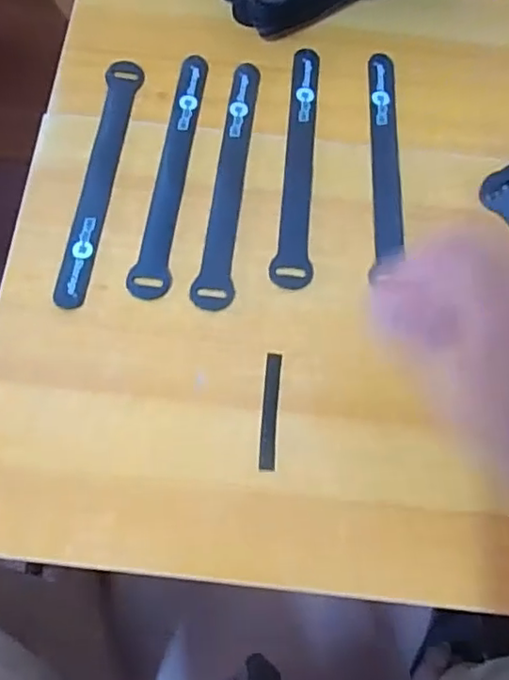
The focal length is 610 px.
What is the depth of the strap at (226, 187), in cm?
41.6
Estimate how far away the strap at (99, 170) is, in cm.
41.6
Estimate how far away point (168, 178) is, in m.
0.418
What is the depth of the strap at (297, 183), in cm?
42.4
